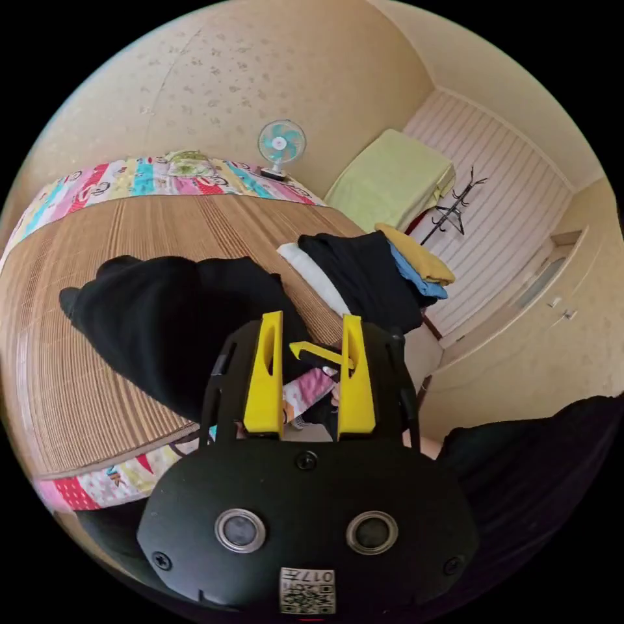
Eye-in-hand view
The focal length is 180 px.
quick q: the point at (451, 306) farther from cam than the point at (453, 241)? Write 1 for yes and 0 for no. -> 1
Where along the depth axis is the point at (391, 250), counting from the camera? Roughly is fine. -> approx. 2 ft
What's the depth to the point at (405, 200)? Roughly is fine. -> approx. 5 ft
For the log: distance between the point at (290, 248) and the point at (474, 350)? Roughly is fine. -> approx. 6 ft
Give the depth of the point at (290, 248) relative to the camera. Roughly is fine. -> approx. 2 ft
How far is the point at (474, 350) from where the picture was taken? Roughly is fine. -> approx. 4 ft
